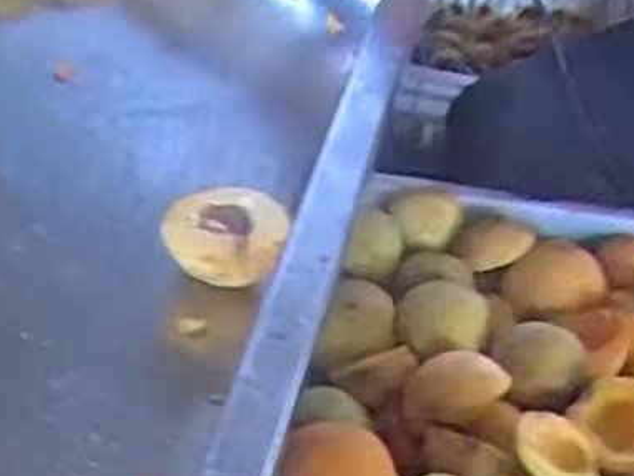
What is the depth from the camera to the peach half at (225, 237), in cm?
55.2
